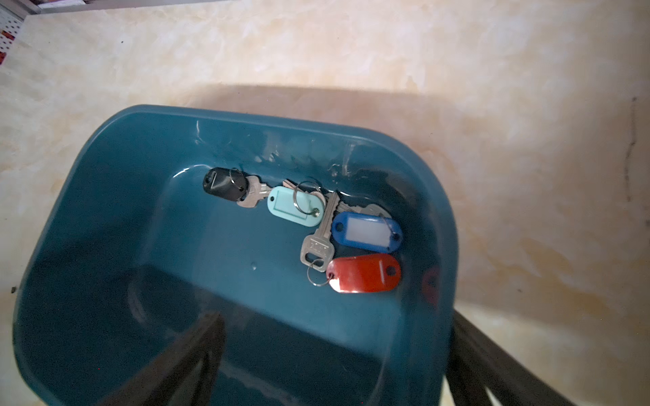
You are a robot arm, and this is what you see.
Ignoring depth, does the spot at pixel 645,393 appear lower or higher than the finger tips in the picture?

Lower

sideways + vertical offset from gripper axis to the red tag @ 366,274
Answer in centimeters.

2.5 centimeters to the right / 2.1 centimeters down

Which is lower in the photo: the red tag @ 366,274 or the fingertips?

The fingertips

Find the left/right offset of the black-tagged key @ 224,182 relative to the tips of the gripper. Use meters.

0.088 meters to the left

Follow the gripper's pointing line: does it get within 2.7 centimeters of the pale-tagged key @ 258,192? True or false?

False

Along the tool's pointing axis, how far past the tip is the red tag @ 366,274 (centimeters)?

5.3 centimeters

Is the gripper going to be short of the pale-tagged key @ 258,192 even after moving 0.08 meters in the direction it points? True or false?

True

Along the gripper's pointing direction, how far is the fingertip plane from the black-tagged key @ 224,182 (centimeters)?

11.5 centimeters

